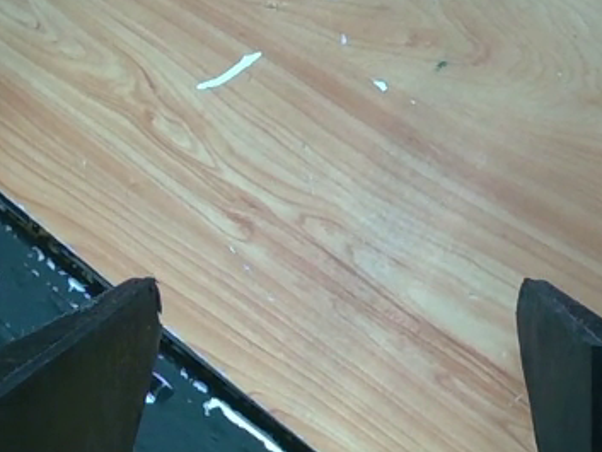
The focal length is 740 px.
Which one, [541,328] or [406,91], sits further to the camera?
[406,91]

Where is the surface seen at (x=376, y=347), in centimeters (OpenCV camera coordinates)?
(3.0, 4.7, 28.4)

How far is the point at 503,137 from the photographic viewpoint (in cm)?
26.7

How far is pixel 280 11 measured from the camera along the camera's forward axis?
0.31 m

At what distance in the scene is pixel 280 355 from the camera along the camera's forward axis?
302 millimetres

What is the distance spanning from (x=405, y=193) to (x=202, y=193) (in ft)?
0.30

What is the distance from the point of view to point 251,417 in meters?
0.31

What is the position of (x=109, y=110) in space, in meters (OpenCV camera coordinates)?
(-0.088, -0.055, 0.351)

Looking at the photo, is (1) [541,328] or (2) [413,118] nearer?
(1) [541,328]

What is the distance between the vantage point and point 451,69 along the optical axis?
0.28m

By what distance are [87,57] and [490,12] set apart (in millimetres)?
195

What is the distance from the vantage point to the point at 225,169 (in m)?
0.32

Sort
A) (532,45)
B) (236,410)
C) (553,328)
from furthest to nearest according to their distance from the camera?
(236,410)
(532,45)
(553,328)

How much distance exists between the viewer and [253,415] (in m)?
0.31

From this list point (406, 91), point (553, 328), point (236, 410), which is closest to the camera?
point (553, 328)

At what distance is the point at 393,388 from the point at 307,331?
1.63 inches

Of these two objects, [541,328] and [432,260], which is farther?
[432,260]

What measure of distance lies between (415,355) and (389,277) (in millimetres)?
31

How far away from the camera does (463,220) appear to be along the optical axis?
272mm

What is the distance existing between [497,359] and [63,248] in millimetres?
211

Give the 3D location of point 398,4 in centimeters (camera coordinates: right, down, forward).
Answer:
(4.0, -8.9, 29.0)

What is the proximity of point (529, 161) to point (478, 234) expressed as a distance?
0.03m

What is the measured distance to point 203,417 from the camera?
31.7 cm
